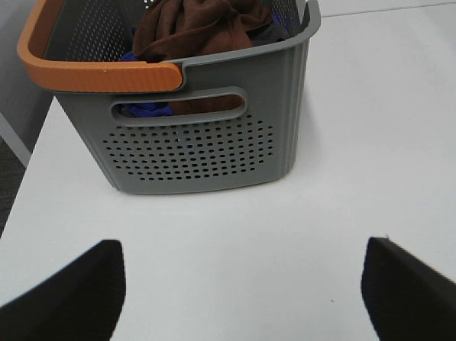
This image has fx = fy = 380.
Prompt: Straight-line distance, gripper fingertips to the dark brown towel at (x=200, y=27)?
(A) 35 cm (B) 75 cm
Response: A

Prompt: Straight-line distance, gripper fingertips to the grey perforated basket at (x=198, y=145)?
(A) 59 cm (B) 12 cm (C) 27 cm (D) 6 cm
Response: C

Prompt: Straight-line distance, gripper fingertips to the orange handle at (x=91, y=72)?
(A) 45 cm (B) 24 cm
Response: B

